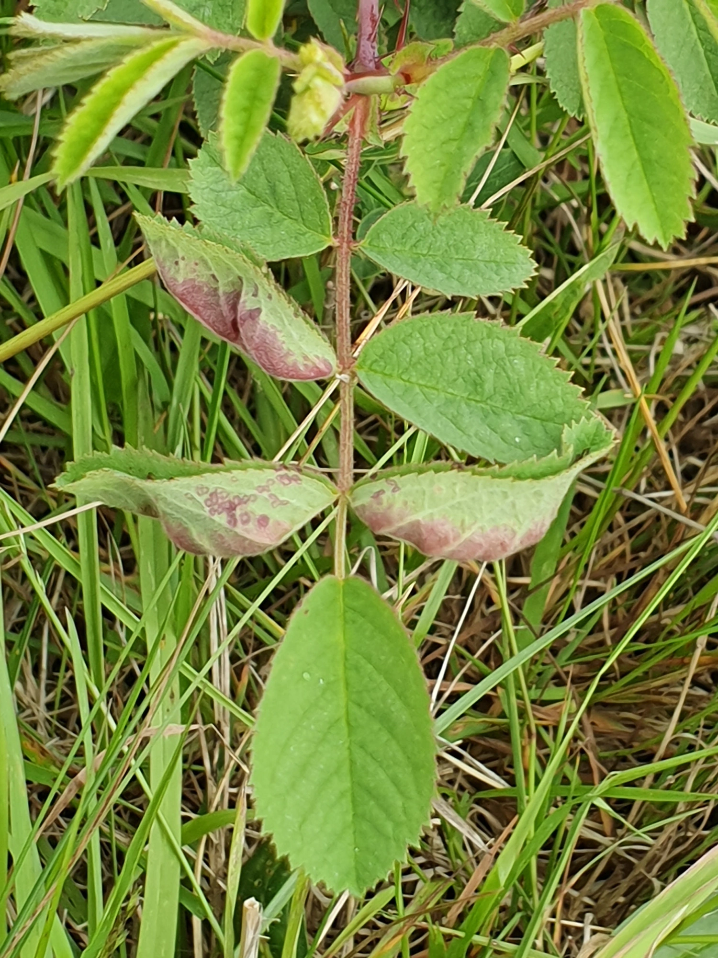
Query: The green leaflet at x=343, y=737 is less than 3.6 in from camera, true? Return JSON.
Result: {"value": false}
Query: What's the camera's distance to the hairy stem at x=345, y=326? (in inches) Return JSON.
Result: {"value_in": 6.2}
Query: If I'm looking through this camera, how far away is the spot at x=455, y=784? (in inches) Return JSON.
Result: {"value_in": 8.2}
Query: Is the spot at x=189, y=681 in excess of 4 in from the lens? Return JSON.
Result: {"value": true}
